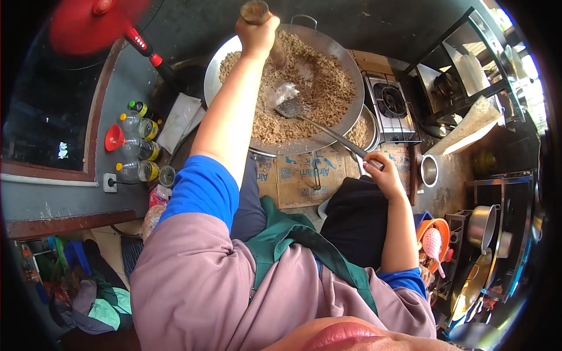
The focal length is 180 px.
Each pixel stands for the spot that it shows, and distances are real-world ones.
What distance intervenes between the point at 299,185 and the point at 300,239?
581mm

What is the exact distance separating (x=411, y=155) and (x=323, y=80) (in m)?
0.728

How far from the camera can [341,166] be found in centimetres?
87.8

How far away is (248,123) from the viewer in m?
0.312

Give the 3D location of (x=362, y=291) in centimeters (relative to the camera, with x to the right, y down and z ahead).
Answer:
(12.3, 16.9, 19.9)

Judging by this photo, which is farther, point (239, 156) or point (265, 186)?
point (265, 186)

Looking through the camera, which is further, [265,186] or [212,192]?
[265,186]

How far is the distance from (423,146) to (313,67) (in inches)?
36.49

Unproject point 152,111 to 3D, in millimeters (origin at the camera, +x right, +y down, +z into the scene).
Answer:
(-731, -371, 831)

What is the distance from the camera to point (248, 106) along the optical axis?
0.977ft

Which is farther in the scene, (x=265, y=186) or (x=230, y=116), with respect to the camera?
(x=265, y=186)

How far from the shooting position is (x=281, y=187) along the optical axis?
857 mm

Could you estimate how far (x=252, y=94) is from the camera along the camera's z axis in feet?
0.967

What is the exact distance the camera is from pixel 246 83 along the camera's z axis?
275mm

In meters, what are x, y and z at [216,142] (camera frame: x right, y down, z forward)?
(-0.096, -0.051, 0.273)

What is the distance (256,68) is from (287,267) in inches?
12.30

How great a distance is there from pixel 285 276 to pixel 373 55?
140.5 cm

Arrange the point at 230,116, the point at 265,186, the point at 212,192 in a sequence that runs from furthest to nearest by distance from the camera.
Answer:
the point at 265,186, the point at 230,116, the point at 212,192

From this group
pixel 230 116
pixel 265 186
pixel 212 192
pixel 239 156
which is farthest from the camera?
pixel 265 186

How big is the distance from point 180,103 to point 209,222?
33.89 inches

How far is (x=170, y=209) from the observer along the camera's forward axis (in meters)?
0.189

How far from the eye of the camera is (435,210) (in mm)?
902

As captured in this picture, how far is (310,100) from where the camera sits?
720 mm
